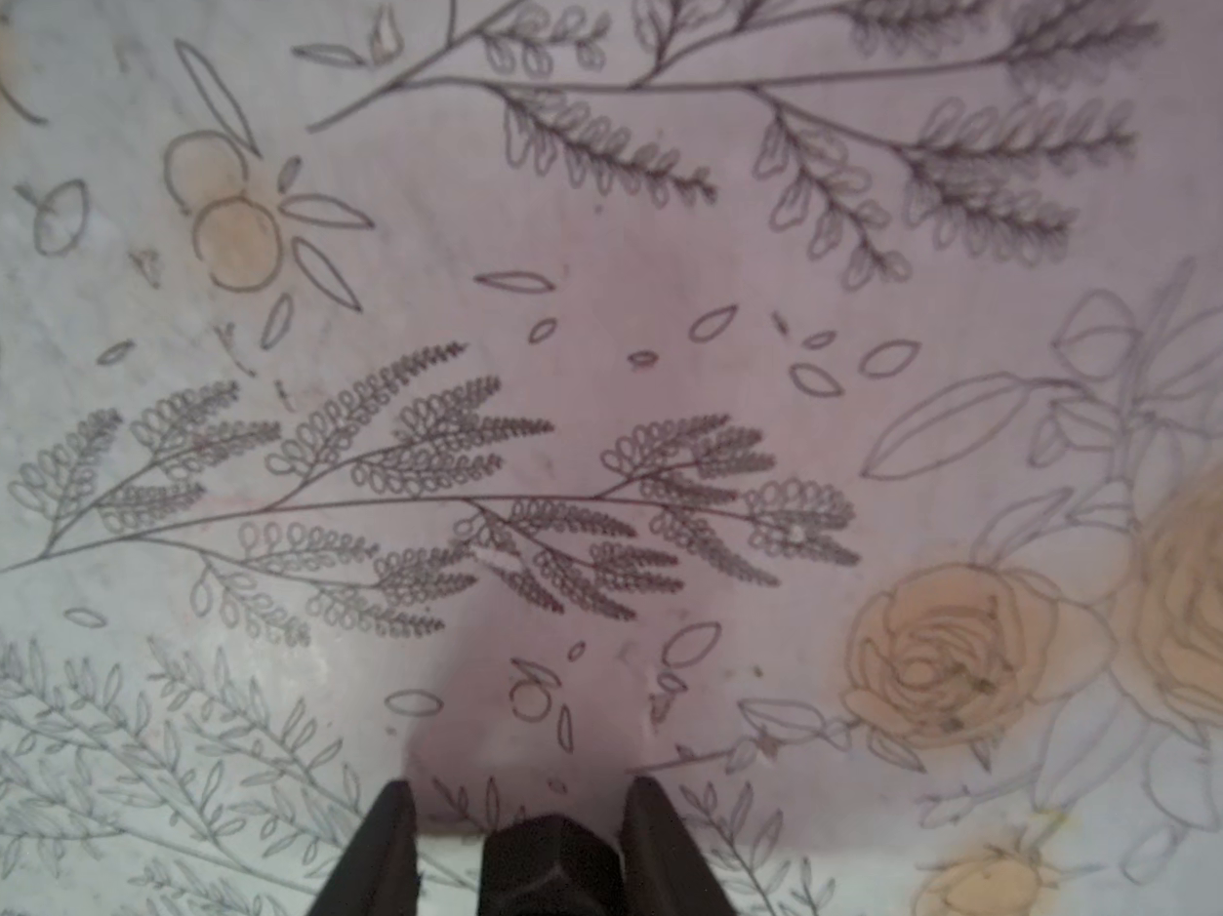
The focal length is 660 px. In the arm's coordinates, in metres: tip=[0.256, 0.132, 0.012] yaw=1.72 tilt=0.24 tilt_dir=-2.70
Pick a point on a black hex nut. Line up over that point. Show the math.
Black hex nut: pixel (552, 898)
Spot straight below the gripper: (513, 813)
Error right in the picture ≈ 0.006 m
Error up in the picture ≈ -0.007 m
Picture right, in the arm's axes = (cos(yaw), sin(yaw)) = (cos(1.72), sin(1.72)) = (-0.149, 0.989)
Picture up, in the arm's axes = (-sin(yaw), cos(yaw)) = (-0.989, -0.149)
Move = error right * picture right + error up * picture up = 0.006 * (-0.149, 0.989) + (-0.007) * (-0.989, -0.149) = (0.006, 0.007) m
Goal = tip + move = (0.256, 0.132) + (0.006, 0.007) = (0.262, 0.139) m
Distance to move = sqrt(0.006^2 + 0.007^2) = 0.009 m
Lined up before moving (within 0.02 m)? 0.009 < 0.02, so yes
